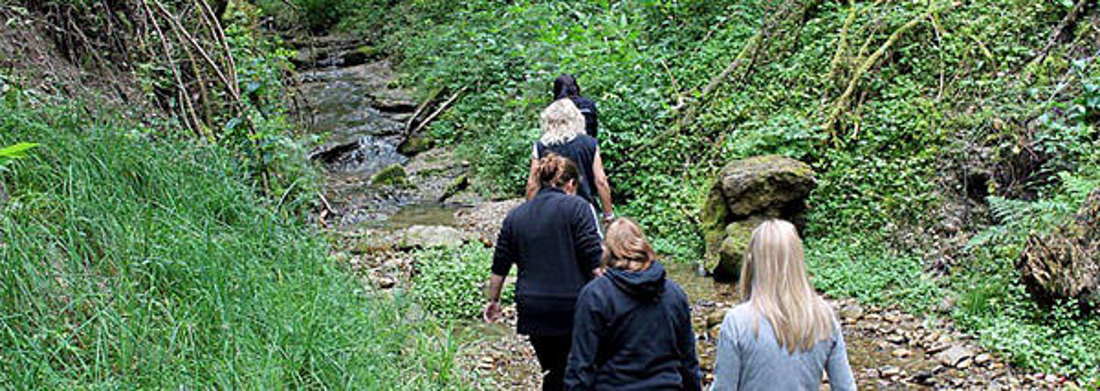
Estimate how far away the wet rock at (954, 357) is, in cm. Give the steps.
Opposite edges: (934, 355), (974, 353)
Physical size ~ 27.1 cm
Size in the image = sqrt((974 - 934)**2 + (355 - 353)**2) = 40 px
Focal length ~ 850 px
Distance = focal length * physical size / size in the image = 850 * 27.1 / 40 = 575.9 cm
